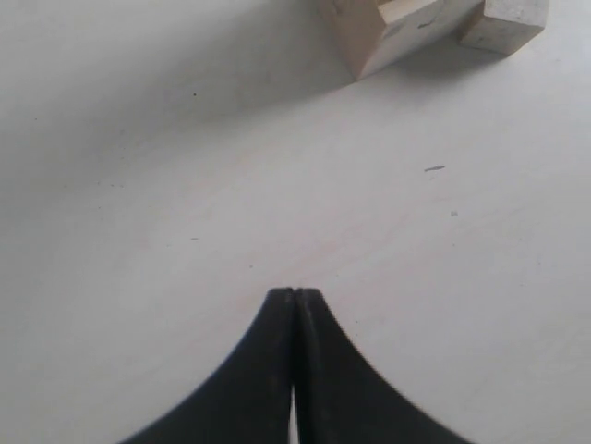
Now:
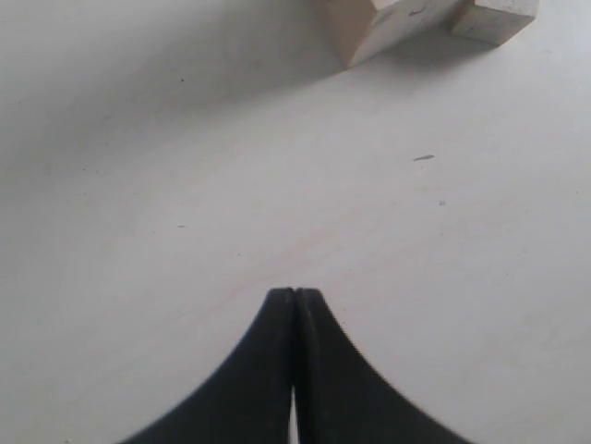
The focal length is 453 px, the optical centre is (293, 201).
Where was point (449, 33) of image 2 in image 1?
[458, 44]
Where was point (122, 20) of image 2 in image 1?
[135, 36]
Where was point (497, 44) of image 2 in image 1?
[506, 54]
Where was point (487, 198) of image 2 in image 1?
[498, 208]
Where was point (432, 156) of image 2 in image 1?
[443, 167]
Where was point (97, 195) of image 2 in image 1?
[111, 208]
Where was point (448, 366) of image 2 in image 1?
[461, 378]
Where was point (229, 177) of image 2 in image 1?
[240, 188]
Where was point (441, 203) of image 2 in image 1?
[453, 213]
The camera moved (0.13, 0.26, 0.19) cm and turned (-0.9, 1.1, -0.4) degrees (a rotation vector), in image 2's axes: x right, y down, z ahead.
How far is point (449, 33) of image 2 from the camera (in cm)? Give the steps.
Same point in image 1: (458, 44)
Lens distortion: small
With the camera's turn undone = (458, 44) rotated by (0.9, -1.1, 0.4) degrees = (450, 38)
Parallax in y = 38 - 33 = 5 px, too small to triangulate
Depth: about 31.0 cm
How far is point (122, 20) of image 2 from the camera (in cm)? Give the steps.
Same point in image 1: (135, 36)
Lens distortion: small
With the camera's turn undone = (135, 36) rotated by (0.9, -1.1, 0.4) degrees = (125, 26)
Parallax in y = 26 - 20 = 6 px, too small to triangulate
Depth: about 29.6 cm
